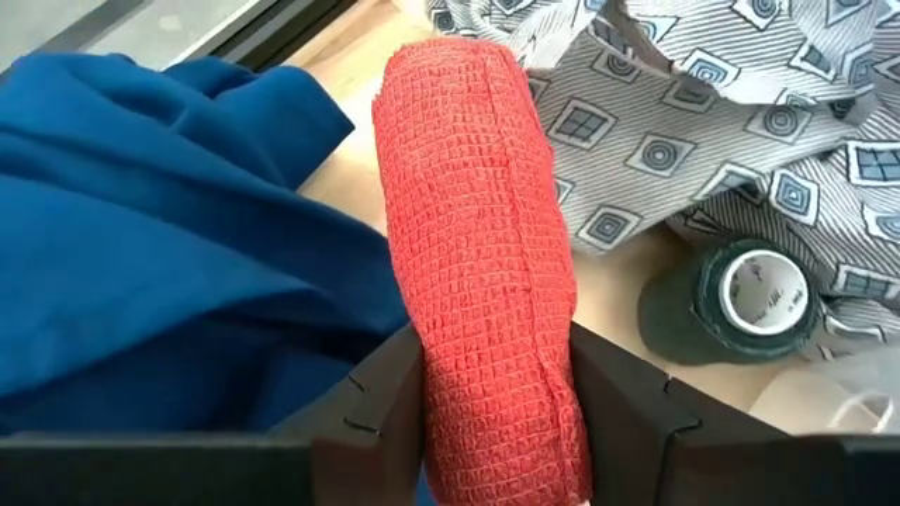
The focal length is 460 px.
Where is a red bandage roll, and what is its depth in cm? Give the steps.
Location: (478, 241)
Edges: (399, 287), (571, 262)
Span in the image = √((571 − 399)² + (287 − 262)²) = 174 px
Actual span ≈ 3.7 cm
Depth = focal length × actual span ÷ span in the image = 460 × 3.7 ÷ 174 = 9.8 cm
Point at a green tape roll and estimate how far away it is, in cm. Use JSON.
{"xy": [738, 294], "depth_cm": 16.2}
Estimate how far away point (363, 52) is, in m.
0.246
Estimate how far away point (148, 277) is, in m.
0.125
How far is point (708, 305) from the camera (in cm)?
16.2
